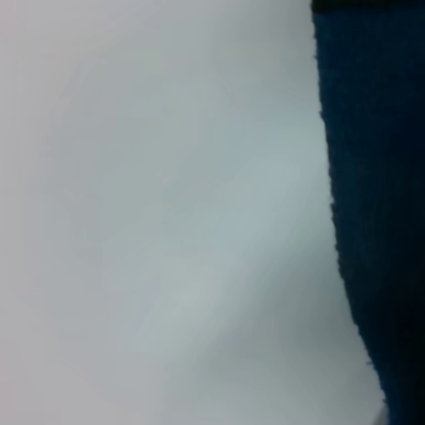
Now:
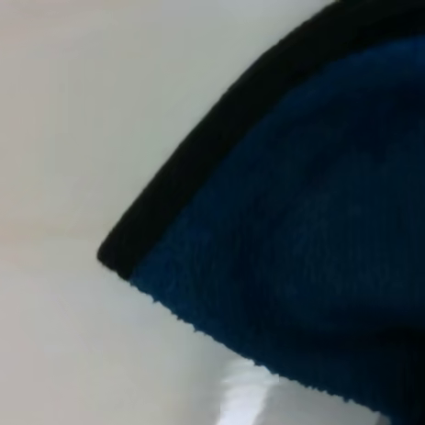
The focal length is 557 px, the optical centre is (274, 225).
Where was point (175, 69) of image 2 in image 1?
out of view
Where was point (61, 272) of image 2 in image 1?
out of view
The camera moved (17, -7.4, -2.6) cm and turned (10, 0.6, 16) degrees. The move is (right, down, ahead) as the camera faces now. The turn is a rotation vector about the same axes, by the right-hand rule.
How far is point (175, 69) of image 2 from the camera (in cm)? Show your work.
In image 1: out of view, so can't triangulate
Depth ≈ 13.6 cm
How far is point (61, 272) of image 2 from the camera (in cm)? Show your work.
In image 1: out of view, so can't triangulate
Depth ≈ 14.2 cm
